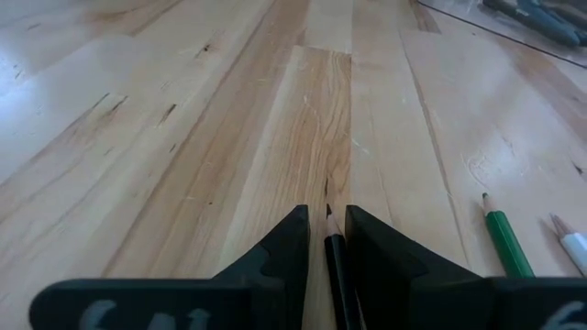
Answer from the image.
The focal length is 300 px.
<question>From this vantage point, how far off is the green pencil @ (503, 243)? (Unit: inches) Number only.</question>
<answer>4.6</answer>
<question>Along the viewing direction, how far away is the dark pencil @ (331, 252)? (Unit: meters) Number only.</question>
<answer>0.106</answer>
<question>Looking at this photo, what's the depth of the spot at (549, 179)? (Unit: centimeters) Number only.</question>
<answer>15.6</answer>
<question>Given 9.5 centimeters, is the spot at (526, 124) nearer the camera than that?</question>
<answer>no</answer>
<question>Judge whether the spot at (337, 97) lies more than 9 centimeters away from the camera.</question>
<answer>yes</answer>
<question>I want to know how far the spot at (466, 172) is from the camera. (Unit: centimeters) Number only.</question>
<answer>15.1</answer>
